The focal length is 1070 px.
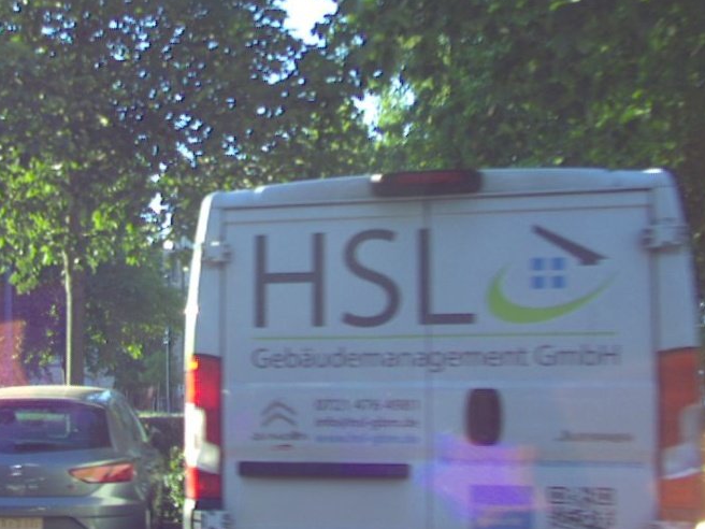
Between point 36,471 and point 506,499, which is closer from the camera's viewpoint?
point 506,499

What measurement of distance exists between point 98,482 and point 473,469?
332 centimetres

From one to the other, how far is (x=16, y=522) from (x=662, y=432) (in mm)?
4103

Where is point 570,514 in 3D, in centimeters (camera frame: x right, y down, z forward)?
(83, 96, 449)

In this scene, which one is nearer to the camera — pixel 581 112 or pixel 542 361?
pixel 542 361

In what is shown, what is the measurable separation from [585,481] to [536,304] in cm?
69

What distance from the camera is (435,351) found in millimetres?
4486

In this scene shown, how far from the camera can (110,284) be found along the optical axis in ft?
134

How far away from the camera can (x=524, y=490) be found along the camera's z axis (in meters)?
4.41

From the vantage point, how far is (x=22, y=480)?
6.69m

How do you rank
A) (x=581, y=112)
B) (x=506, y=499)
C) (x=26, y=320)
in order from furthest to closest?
1. (x=26, y=320)
2. (x=581, y=112)
3. (x=506, y=499)

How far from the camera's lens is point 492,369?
450cm

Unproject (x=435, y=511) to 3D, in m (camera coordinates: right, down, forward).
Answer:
(0.32, 0.96, 4.41)

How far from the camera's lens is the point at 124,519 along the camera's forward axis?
272 inches

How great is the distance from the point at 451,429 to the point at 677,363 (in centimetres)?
85

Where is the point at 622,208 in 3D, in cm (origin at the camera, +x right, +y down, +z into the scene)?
(100, -20, 461)

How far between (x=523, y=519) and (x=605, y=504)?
0.30 m

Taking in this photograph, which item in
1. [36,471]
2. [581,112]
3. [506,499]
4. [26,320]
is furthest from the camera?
[26,320]

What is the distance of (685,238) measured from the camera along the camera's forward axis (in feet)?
14.8

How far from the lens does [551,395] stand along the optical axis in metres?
4.46

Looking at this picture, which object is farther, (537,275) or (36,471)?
(36,471)

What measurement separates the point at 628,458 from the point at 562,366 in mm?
411

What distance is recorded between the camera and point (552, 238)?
4.56 meters
